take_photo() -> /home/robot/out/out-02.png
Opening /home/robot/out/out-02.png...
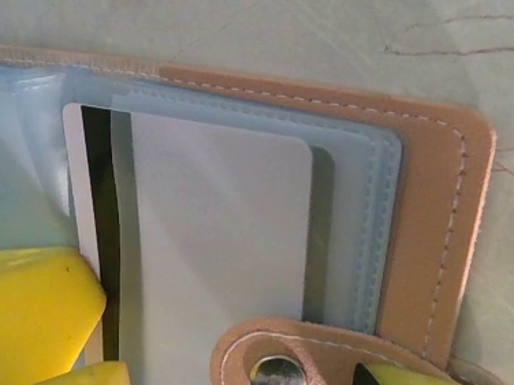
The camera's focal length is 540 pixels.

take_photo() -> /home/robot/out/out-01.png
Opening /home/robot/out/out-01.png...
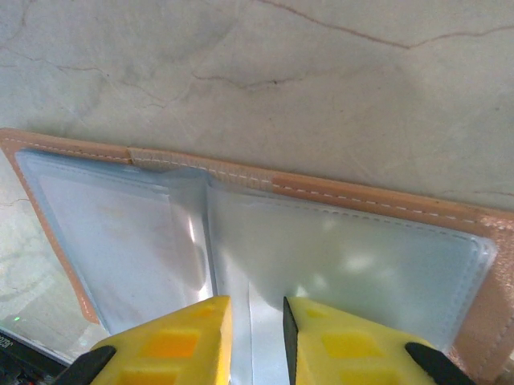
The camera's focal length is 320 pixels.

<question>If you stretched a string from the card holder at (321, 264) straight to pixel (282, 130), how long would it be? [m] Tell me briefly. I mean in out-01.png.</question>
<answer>approx 0.035 m</answer>
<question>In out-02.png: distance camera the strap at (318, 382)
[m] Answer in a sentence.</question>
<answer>It's about 0.094 m away.</answer>
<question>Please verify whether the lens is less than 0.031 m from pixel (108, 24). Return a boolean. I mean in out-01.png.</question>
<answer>False</answer>
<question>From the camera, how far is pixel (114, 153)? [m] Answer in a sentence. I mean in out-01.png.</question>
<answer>It's about 0.095 m away.</answer>
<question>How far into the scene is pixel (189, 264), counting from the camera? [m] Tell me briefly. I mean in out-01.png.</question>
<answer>Around 0.091 m.</answer>
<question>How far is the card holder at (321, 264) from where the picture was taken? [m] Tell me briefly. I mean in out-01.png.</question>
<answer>Maybe 0.079 m.</answer>
